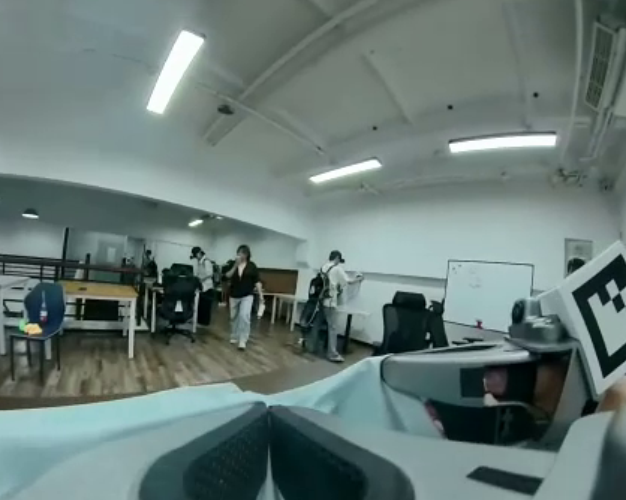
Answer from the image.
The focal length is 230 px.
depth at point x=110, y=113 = 7.6 ft
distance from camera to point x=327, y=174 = 11.5 ft
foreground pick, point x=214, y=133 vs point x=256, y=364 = point x=256, y=364
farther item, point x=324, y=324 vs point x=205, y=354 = point x=324, y=324
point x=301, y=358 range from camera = 9.7 ft
